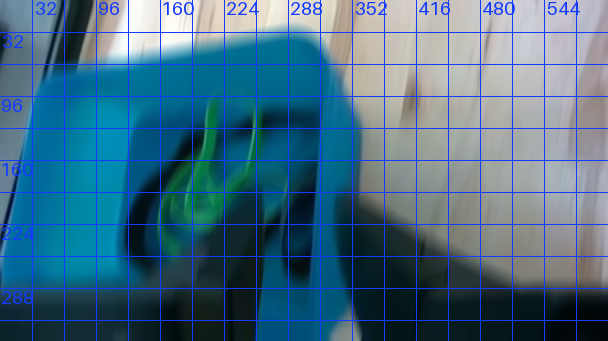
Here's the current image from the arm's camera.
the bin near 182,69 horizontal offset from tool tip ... left by 51 mm
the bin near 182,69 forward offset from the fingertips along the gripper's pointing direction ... 87 mm
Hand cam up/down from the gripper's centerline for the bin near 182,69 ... up
